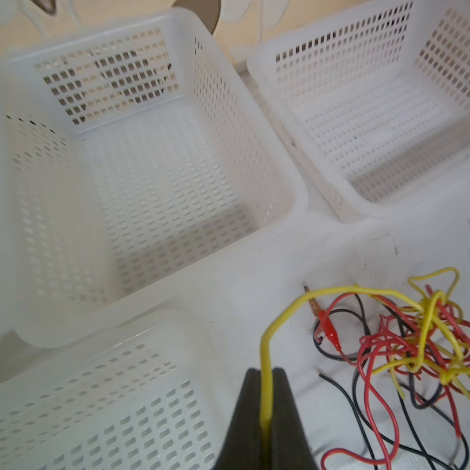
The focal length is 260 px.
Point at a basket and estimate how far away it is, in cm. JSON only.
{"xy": [145, 175], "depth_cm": 37.1}
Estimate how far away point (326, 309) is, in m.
0.310
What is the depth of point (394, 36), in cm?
42.1
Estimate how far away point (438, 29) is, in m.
0.411
